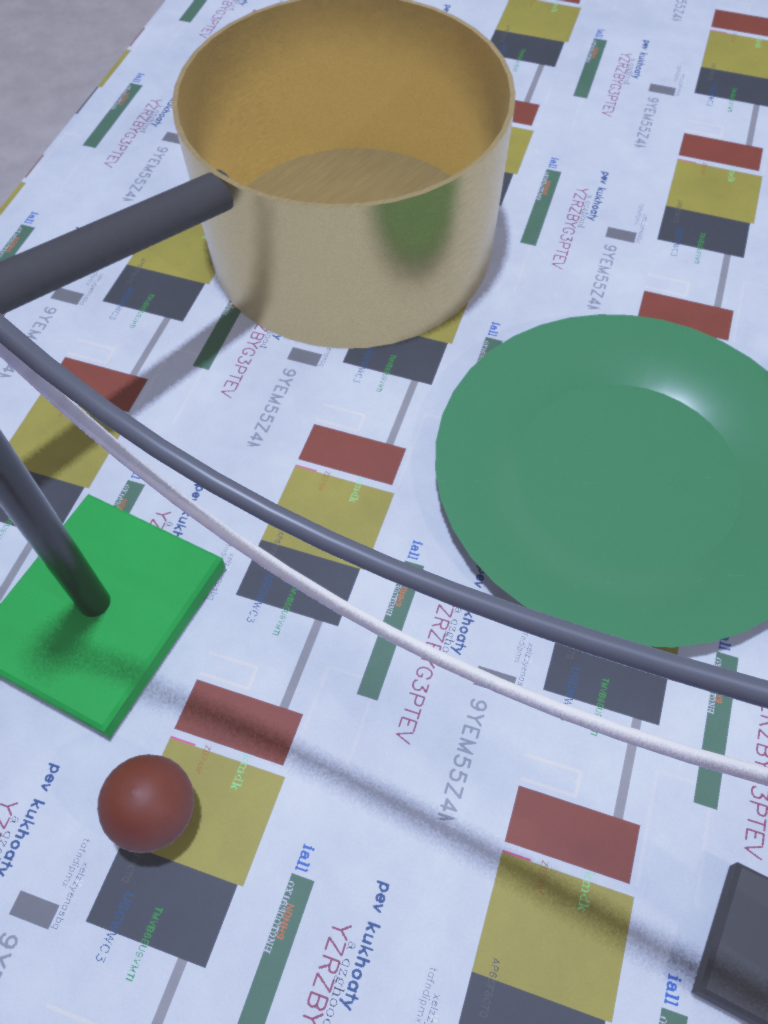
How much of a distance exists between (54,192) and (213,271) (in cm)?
14.8

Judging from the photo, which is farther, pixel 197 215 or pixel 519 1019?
pixel 197 215

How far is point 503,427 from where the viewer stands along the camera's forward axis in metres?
0.52

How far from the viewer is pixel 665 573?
478 millimetres

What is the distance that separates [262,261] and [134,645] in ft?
0.76

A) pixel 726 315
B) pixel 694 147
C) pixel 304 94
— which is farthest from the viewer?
pixel 694 147

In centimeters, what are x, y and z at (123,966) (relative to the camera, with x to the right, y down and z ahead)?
(-11.5, 20.0, 39.0)

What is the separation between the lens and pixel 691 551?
0.49m

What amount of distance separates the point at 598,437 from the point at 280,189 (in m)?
0.30

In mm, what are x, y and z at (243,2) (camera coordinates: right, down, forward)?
(-121, -440, 765)

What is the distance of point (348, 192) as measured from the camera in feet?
2.08

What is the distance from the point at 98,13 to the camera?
2.36 m

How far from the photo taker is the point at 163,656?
458 mm

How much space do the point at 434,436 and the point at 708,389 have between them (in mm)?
168

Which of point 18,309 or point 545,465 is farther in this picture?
point 18,309

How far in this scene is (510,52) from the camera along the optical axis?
0.72 metres

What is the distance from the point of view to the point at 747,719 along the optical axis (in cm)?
44.2
